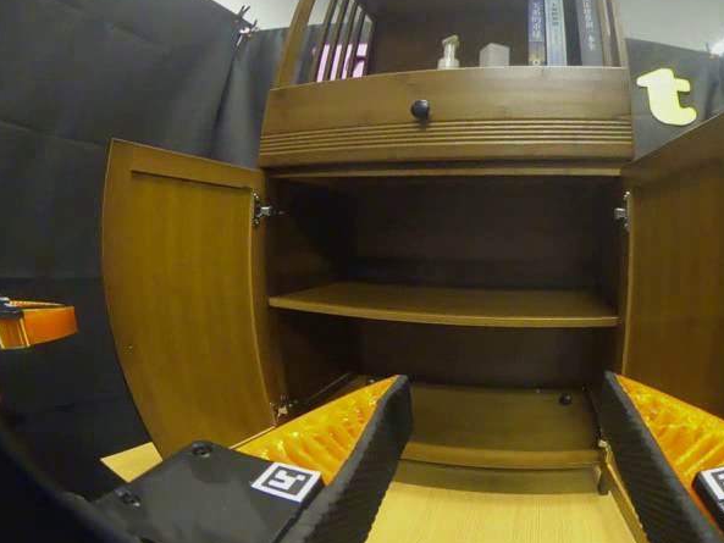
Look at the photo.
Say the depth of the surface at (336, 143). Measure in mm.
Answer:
roughly 543 mm
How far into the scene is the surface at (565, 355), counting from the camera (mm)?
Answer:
roughly 784 mm
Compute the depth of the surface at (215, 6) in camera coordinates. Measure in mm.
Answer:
roughly 1130 mm
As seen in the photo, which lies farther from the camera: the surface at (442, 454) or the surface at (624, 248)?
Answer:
the surface at (442, 454)
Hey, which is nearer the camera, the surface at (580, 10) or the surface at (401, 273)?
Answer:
the surface at (580, 10)
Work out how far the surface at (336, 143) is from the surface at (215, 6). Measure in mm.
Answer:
roughly 1226 mm
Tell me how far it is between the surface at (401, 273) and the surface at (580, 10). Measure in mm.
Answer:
roughly 740 mm
